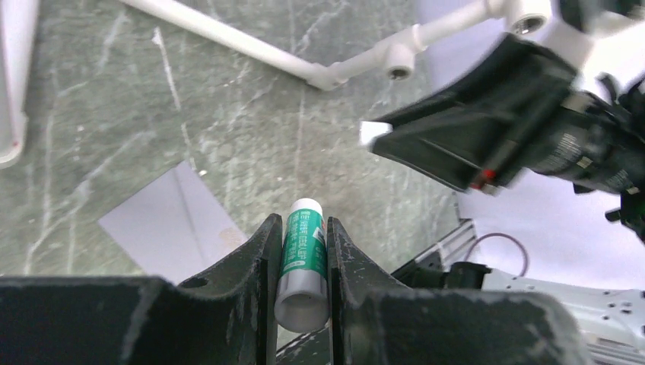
Checking: how far is the spot at pixel 74,78 from my camera right now? Report lengths in metres.
Around 0.323 m.

Checking: how far is the spot at pixel 72,266 from my camera right now? Report lengths in metres.
Around 0.308 m.

Checking: how far is the glue stick seen at 303,262 from my camera right now? Report lengths in metres.
Around 0.123 m.

Checking: how far is the spot at pixel 239,53 from my camera right now? Report lengths in metres.
Around 0.448 m.

Checking: how far is the spot at pixel 344,14 from my camera right now? Report lengths in metres.
Around 0.602 m.

Checking: how far is the spot at pixel 266,280 from my camera right now? Report lengths in metres.
Around 0.095 m.

the depth at the spot at pixel 529,84? Report lengths in metres.
Around 0.198 m.

